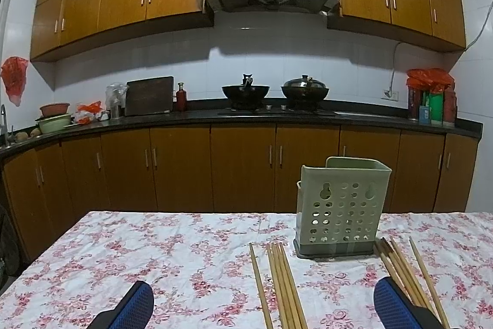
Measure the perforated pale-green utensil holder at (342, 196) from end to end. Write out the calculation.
Real size: about 15.7 cm
Opposite edges: (339, 256), (345, 157)
Size in the image = sqrt((345 - 339)^2 + (256 - 157)^2) = 99 px
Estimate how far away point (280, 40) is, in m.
1.783
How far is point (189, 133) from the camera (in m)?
1.482
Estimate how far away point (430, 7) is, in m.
1.293
